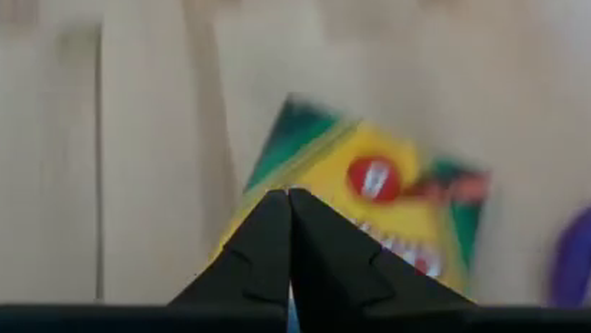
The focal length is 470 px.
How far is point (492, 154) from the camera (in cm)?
16.0
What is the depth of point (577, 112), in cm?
16.8
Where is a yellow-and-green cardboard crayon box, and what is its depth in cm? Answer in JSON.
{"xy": [406, 193], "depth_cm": 15.3}
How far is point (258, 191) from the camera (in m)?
0.152
